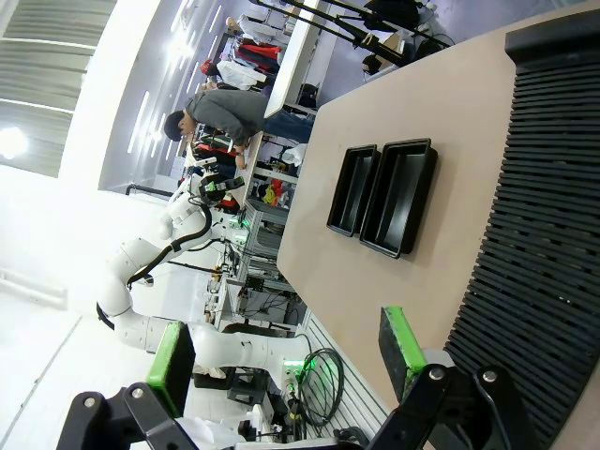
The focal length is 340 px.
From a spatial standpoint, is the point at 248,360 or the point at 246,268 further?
the point at 246,268

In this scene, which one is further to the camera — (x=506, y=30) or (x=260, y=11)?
(x=260, y=11)

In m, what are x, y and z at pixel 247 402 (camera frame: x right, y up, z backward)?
(-0.637, -1.990, -3.612)

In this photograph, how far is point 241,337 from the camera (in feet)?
3.340

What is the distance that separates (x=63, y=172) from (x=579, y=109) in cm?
462.2

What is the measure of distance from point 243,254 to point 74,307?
2880 mm

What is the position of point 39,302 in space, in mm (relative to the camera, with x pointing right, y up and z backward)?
(-3549, -939, -3564)

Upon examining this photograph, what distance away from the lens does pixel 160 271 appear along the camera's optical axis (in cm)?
277.9

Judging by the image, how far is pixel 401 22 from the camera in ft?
6.838

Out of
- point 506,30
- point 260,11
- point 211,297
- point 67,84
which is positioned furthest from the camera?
point 260,11

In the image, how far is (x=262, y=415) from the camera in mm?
1199

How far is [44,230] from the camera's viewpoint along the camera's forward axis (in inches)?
136.73

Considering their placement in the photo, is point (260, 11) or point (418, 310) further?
point (260, 11)

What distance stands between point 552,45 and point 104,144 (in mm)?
4378

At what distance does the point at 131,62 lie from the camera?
3.458 m

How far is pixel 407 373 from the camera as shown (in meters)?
0.099

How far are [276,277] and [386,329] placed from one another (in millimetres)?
2898

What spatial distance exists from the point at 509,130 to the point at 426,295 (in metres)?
0.250

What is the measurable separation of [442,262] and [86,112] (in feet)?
14.375

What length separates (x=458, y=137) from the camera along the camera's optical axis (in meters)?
0.450

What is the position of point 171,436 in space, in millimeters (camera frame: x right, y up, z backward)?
(-33, -52, -71)

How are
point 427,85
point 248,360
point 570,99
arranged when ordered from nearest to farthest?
point 570,99
point 427,85
point 248,360

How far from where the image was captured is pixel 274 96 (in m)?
2.256
